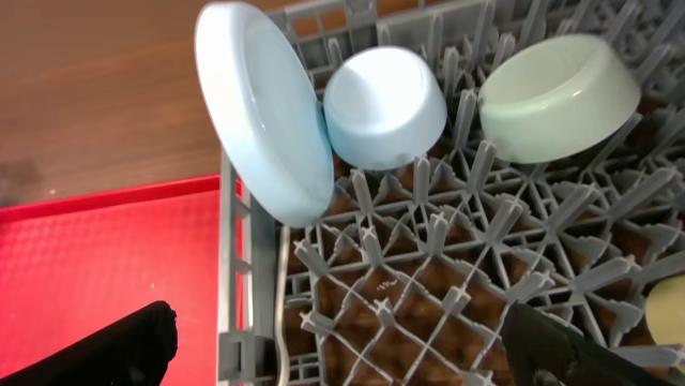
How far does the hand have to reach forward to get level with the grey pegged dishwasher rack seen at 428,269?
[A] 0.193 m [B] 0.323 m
A
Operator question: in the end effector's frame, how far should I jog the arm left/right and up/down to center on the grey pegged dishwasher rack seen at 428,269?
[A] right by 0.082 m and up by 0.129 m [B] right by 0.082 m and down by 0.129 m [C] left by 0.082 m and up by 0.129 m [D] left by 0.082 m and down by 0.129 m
B
